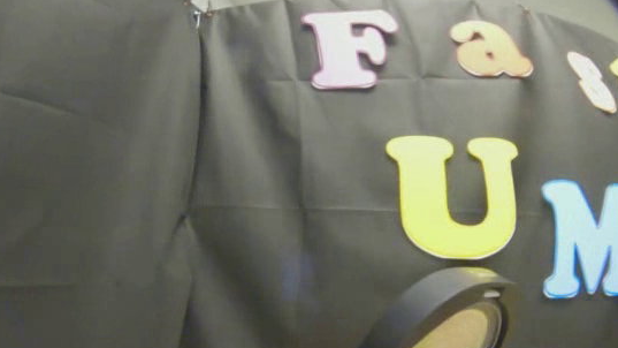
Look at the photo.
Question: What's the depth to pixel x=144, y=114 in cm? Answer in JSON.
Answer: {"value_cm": 88.2}

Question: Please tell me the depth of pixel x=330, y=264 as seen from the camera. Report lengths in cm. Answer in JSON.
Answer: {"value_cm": 89.3}

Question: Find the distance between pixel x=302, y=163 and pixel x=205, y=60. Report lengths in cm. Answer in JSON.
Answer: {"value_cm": 54.3}

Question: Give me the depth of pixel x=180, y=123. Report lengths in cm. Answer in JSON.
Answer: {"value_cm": 100.0}

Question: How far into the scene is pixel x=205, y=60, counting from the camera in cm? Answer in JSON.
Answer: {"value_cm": 117.6}

